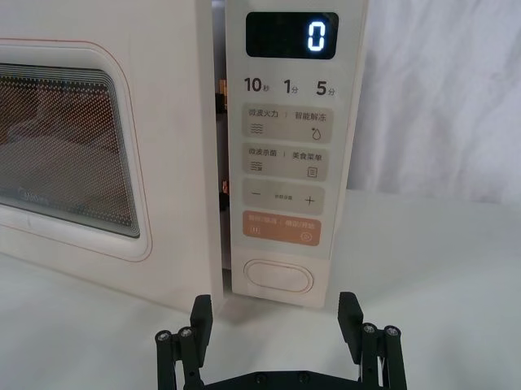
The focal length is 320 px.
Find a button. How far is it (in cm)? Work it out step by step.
Location: (280, 275)
Endpoints: (244, 270), (312, 282)
Apparent span = sqrt((312 - 244)^2 + (282 - 270)^2) = 69 px
Physical span ≈ 5.7 cm
Distance = focal length * physical span / apparent span = 320 * 5.7 / 69 = 26.4 cm
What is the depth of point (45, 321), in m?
0.268
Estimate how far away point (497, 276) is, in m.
0.333
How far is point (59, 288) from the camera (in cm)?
30.1
